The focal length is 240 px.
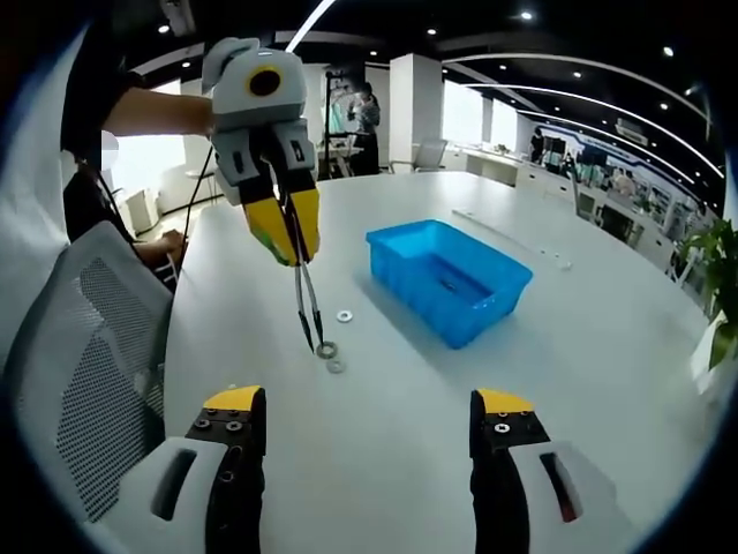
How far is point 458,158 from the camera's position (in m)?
2.82

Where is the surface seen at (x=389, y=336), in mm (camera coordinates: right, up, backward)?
(18, -51, -225)

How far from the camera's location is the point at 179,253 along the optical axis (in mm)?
712

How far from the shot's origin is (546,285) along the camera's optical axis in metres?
0.29

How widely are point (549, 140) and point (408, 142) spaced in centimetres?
300.0

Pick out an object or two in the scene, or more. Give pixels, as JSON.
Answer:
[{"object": "tweezers", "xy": [309, 294]}]

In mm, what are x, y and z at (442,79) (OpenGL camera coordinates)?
(1460, 4111, -3494)

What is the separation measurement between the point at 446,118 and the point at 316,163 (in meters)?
5.28

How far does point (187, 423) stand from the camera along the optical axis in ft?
0.43

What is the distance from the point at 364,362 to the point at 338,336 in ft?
0.13

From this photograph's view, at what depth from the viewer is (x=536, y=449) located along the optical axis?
6.9 centimetres

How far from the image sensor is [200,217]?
1.790 ft

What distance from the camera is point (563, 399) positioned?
0.15 meters

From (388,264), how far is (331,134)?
1906 mm

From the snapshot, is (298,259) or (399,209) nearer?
(298,259)

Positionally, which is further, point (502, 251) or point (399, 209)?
point (399, 209)

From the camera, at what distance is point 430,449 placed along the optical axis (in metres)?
0.14
